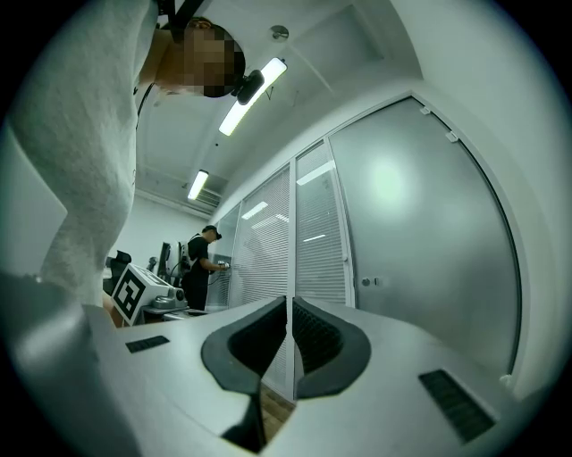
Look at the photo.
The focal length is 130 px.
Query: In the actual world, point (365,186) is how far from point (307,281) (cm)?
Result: ~74.8 centimeters
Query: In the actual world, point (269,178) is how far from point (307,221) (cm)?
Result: ~106.7 centimeters
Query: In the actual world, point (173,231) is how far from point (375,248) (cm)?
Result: ~461.9 centimeters
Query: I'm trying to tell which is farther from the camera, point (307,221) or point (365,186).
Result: point (307,221)
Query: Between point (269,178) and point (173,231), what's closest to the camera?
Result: point (269,178)
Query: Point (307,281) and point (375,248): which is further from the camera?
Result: point (307,281)
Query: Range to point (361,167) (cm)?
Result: ~85.7 centimeters
